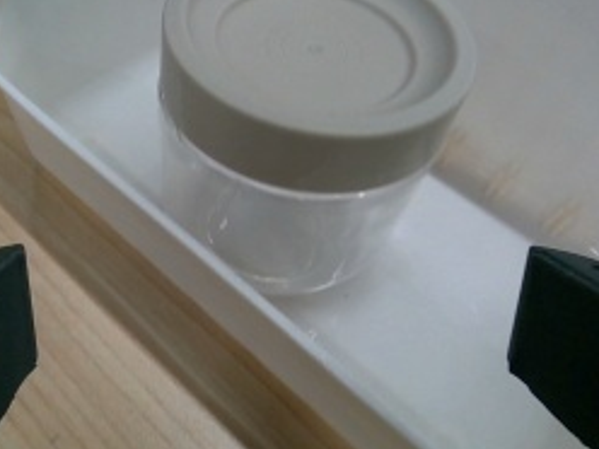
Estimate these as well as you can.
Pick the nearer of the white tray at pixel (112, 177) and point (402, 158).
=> Point (402, 158)
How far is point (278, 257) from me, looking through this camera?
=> 6.8 inches
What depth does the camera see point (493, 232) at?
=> 8.8 inches
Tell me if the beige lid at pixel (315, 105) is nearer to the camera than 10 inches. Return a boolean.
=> True
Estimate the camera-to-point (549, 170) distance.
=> 8.5 inches
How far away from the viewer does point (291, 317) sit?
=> 7.3 inches
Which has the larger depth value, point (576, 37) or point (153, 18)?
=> Point (153, 18)
